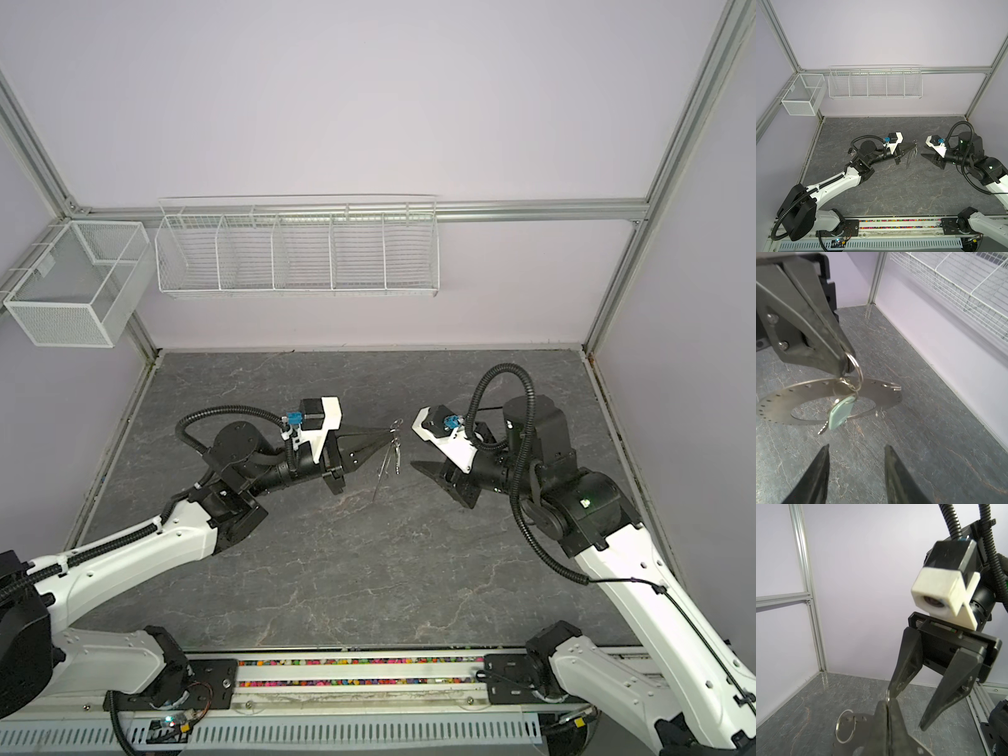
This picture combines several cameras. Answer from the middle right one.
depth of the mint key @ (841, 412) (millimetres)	97
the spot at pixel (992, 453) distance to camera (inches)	20
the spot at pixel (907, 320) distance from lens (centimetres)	73
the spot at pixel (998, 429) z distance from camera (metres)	0.57
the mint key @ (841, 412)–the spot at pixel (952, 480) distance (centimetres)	45
